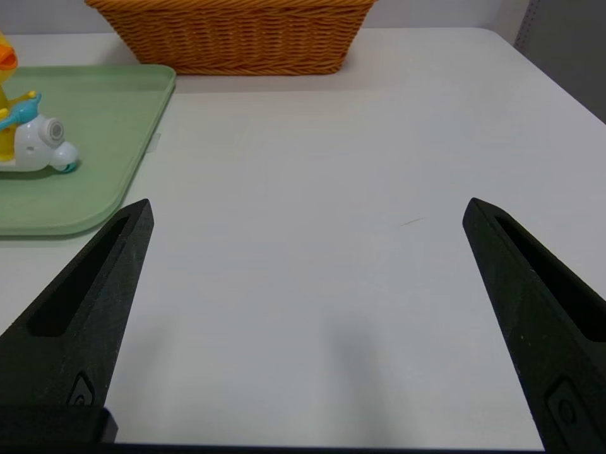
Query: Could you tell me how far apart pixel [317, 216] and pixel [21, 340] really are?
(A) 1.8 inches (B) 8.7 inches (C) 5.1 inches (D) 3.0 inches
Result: B
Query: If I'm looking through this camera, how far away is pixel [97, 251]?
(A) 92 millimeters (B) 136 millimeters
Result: A
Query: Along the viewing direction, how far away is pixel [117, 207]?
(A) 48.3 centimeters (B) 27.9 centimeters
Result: B
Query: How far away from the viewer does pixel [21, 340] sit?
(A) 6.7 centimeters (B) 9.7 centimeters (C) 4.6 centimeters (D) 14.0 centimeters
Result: A
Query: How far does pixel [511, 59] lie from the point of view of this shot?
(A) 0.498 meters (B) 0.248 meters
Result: A
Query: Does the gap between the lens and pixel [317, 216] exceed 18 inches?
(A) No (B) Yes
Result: A
